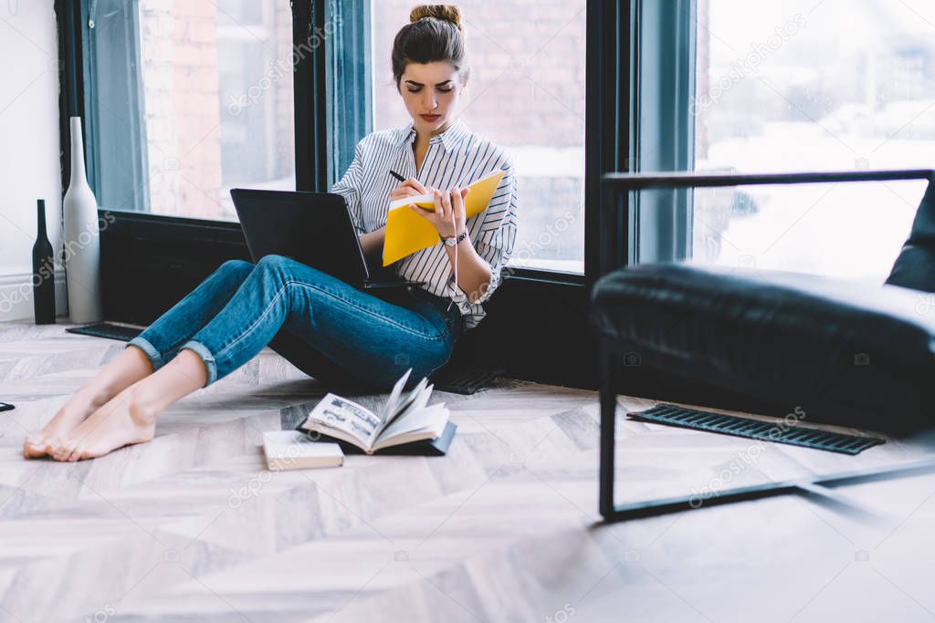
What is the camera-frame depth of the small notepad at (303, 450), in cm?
210.9
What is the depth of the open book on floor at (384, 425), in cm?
219.9
